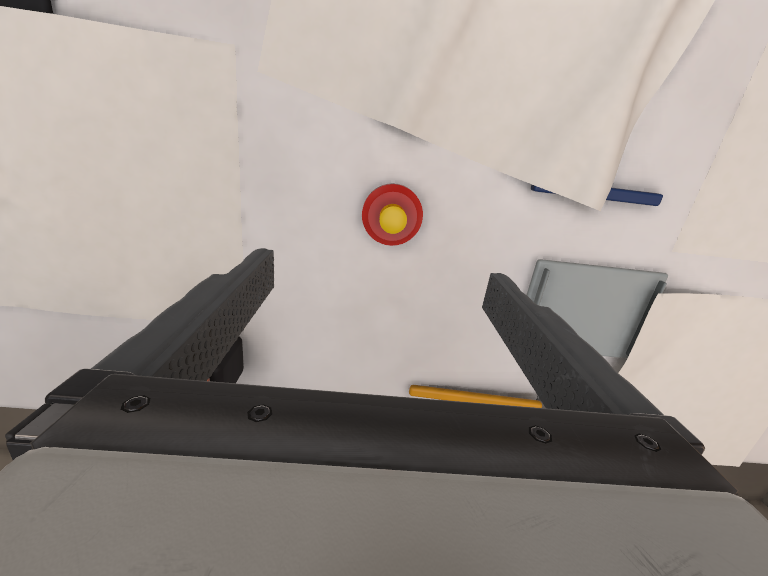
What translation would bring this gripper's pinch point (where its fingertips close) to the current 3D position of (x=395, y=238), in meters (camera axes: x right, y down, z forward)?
(0.014, -0.049, 0.166)

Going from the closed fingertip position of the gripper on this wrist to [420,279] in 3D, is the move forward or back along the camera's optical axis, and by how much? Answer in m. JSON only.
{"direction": "forward", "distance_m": 0.199}

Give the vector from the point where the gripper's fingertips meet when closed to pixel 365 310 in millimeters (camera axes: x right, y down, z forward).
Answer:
(-22, 33, 214)

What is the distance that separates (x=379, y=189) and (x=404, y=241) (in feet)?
0.204

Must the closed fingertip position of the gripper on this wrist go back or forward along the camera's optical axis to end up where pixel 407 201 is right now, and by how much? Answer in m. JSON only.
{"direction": "forward", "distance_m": 0.150}

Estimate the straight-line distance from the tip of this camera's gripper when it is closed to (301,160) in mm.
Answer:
210

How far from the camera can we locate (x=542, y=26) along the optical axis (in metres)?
0.311

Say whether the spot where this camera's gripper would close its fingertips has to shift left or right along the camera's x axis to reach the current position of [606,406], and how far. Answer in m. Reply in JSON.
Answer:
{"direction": "right", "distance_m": 0.068}

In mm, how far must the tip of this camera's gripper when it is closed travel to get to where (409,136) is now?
204

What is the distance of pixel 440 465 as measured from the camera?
63 millimetres

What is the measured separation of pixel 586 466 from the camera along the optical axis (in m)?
0.066

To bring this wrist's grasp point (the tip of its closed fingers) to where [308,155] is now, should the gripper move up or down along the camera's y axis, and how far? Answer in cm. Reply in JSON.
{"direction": "up", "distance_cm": 13.1}

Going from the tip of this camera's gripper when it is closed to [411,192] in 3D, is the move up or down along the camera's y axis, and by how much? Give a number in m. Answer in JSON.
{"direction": "up", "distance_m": 0.095}

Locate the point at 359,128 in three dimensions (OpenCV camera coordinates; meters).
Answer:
(-0.024, -0.159, 0.343)

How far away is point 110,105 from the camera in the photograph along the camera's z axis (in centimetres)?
32.5

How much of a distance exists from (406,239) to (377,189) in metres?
0.062

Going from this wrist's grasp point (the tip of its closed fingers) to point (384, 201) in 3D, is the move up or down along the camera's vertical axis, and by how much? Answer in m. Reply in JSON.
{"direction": "up", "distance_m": 0.085}

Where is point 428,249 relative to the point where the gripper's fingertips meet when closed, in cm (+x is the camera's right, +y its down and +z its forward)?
(5.2, -3.9, 18.5)

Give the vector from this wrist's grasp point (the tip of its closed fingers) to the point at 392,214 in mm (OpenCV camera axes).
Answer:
(10, -69, 137)

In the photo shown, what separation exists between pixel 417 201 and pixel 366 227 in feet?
0.200
